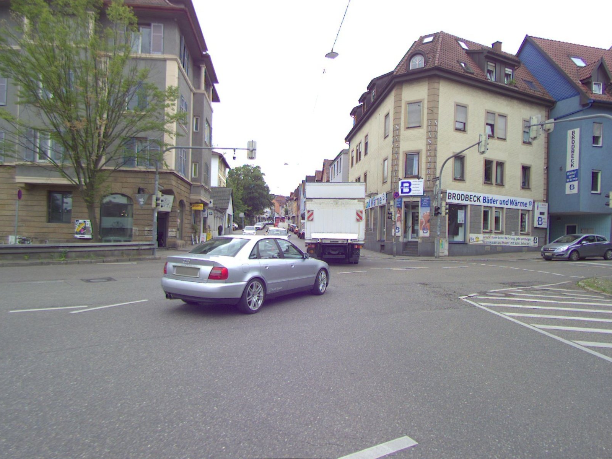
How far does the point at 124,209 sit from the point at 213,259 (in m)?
23.9

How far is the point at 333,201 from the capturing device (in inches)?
619

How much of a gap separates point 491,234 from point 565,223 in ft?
29.9

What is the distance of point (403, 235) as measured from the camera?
2677cm

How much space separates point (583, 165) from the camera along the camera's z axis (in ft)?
91.0

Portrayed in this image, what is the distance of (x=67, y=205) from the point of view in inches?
1006

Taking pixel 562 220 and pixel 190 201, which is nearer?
pixel 190 201

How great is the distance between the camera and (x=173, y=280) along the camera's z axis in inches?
232

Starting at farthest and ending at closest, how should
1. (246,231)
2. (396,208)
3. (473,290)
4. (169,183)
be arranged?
(246,231), (396,208), (169,183), (473,290)

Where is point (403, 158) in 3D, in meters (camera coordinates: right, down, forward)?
(6.51, -4.57, 25.56)

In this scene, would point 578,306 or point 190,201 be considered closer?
point 578,306

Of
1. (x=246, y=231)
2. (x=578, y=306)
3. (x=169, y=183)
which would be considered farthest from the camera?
(x=246, y=231)

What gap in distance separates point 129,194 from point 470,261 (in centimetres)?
1905

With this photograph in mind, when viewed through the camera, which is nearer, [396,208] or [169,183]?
[169,183]

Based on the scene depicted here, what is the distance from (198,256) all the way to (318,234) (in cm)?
994

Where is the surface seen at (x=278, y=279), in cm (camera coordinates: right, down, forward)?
(-55, 96, 743)

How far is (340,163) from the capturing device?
44157 millimetres

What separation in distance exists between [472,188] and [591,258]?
8241mm

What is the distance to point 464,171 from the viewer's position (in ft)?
85.3

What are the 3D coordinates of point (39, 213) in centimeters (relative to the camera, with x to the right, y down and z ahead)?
(-1564, -91, 2156)

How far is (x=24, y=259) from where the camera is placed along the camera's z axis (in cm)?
1310

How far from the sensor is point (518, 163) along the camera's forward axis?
2839 cm

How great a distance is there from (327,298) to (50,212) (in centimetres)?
2107
